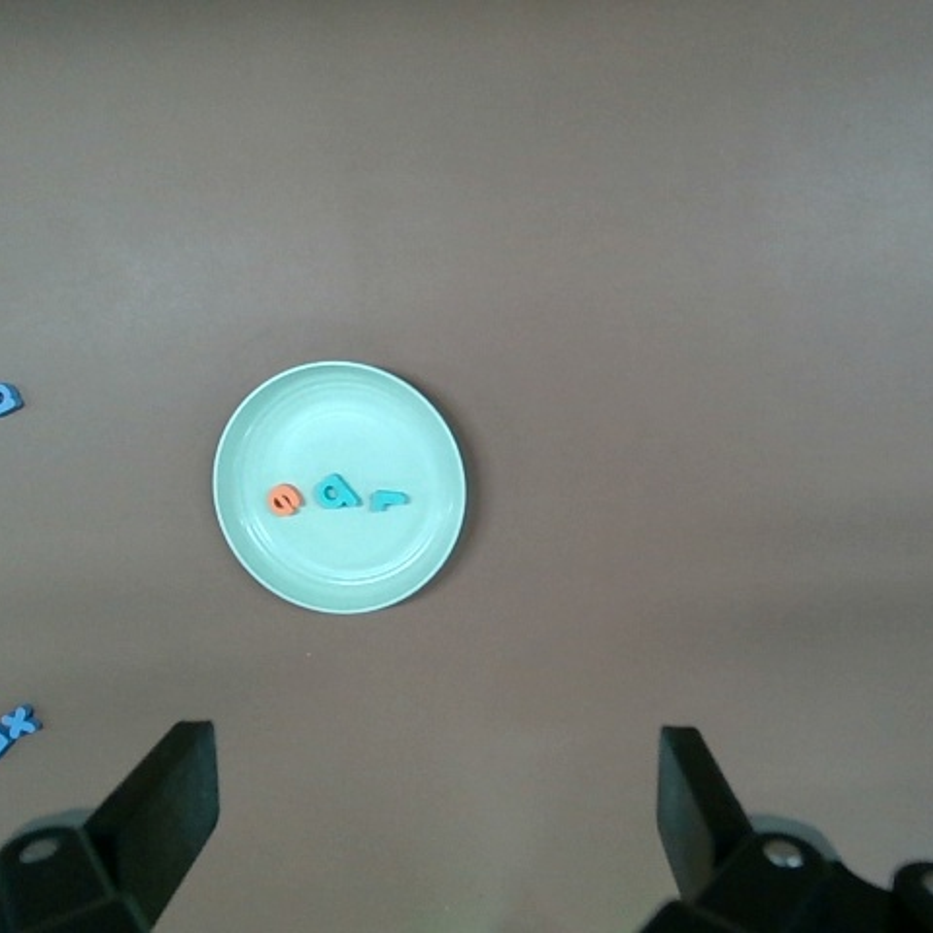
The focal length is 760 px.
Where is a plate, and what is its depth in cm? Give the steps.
Position in the image: (337, 446)
Endpoints: (214, 487), (465, 487)
Size in pixels = 465 - 214 = 251 px
Real size ~ 19.9 cm
Depth = focal length * real size / size in pixels = 760 * 19.9 / 251 = 60.3 cm
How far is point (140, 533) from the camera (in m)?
0.624
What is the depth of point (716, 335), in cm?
57.5
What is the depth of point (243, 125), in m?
0.571
